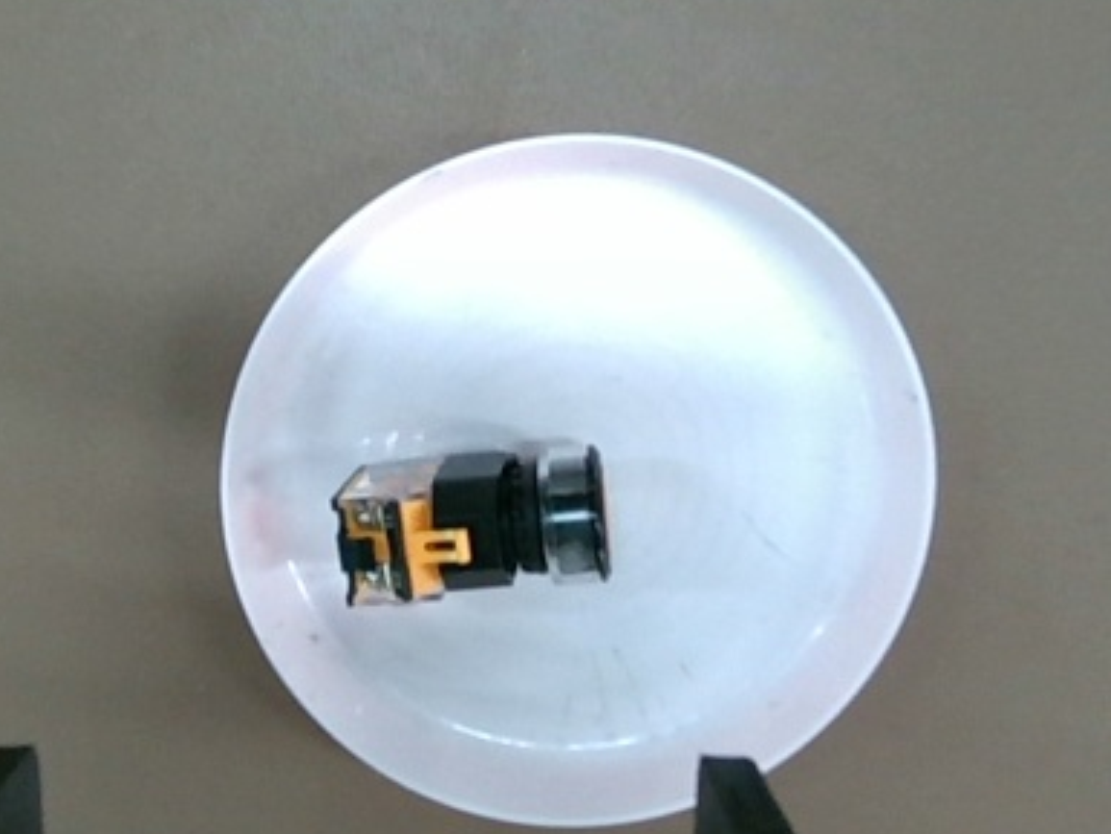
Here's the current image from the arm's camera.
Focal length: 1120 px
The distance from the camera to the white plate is 11.6 in.
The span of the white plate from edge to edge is 7.3 in.
